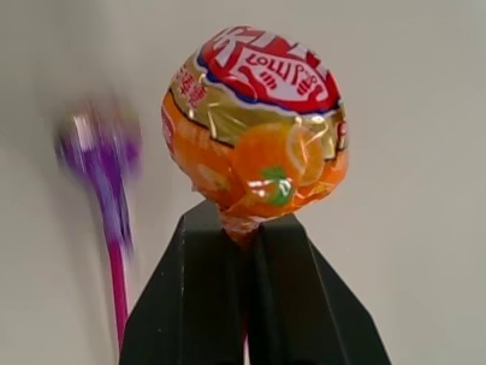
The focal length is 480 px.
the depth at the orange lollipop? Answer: 67 millimetres
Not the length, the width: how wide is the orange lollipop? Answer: 28 millimetres
